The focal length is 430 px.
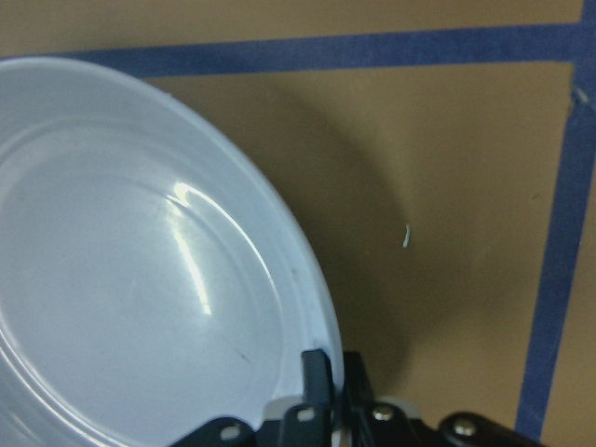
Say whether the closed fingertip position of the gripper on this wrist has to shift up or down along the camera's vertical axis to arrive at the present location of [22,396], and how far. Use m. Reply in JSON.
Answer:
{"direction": "down", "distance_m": 0.023}

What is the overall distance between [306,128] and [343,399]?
0.291 ft

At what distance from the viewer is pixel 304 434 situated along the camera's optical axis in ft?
0.34

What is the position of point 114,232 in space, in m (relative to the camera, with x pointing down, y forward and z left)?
(0.003, 0.165, 0.071)

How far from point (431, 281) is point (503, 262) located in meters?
0.02

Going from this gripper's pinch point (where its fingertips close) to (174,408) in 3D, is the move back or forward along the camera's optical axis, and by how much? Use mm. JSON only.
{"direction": "forward", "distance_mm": 27}

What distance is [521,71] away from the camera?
12.5cm

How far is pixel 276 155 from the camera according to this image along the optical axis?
0.492 ft

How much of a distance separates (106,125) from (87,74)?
1.8cm

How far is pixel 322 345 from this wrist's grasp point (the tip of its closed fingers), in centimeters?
1.9

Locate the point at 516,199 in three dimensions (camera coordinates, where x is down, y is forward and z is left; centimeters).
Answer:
(-0.8, 13.7, -6.9)

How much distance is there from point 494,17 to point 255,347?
0.14 metres

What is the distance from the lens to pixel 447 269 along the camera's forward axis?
15.0 cm

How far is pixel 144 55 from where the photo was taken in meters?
0.15

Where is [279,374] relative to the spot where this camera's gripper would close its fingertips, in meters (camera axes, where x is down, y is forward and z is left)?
(0.001, 0.006, 0.019)

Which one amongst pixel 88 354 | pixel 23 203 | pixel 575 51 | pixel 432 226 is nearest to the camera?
pixel 575 51

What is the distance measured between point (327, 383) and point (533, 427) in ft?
0.29

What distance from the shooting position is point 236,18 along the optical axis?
0.14 metres

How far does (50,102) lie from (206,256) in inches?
2.89

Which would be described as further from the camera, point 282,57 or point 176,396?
point 176,396

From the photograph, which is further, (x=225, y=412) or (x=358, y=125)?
(x=225, y=412)

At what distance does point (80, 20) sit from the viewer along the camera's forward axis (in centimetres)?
15.0

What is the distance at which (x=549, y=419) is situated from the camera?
0.16m

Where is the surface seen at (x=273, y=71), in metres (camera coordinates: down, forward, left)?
(-0.050, 0.141, 0.009)

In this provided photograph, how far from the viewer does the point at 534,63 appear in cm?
12.4

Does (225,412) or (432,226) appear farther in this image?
(225,412)

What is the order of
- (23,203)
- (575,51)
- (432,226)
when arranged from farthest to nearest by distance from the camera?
1. (23,203)
2. (432,226)
3. (575,51)
